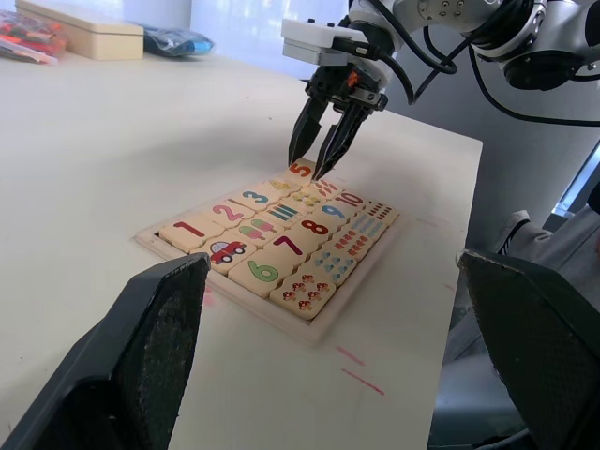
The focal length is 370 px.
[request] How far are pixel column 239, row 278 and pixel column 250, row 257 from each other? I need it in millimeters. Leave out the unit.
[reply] 22
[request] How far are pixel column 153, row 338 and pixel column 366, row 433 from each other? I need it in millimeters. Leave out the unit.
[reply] 119
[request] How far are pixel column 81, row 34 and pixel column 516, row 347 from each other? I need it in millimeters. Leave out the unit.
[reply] 725
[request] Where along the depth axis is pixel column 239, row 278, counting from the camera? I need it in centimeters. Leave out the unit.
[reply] 21.0
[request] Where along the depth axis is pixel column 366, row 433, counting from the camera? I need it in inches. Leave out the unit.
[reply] 5.9
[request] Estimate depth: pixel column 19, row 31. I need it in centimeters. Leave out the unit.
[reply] 53.6
